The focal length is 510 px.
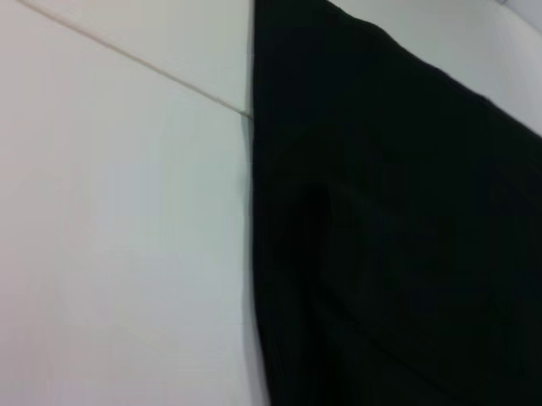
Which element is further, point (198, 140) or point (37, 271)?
point (198, 140)

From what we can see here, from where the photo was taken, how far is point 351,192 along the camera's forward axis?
1.044 ft

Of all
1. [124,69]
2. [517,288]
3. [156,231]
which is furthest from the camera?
[517,288]

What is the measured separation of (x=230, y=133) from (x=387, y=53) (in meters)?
0.23

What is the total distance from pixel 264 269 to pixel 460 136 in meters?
0.29

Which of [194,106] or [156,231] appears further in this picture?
[194,106]

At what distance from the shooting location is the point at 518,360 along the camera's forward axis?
1.055 feet

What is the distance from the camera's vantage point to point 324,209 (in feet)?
0.96

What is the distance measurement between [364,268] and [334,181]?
6.0cm

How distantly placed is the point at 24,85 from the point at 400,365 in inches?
8.76

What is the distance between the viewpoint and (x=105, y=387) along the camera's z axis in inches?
7.10

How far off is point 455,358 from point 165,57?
0.772ft

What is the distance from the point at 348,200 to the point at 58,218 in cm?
16.8

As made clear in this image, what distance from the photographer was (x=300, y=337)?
0.23 meters

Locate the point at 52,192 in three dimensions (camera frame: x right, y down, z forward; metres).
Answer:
(-0.086, -0.006, 0.210)

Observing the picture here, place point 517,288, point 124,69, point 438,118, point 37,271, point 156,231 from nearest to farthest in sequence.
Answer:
1. point 37,271
2. point 156,231
3. point 124,69
4. point 517,288
5. point 438,118

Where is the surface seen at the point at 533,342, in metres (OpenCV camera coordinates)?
(0.175, 0.090, 0.341)

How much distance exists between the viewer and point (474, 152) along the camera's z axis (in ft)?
1.50

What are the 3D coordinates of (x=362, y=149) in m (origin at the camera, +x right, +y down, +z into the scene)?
(0.066, -0.039, 0.355)

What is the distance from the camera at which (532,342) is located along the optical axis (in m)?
0.34

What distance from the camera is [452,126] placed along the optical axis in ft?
1.51

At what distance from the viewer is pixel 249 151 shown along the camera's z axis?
0.29 meters
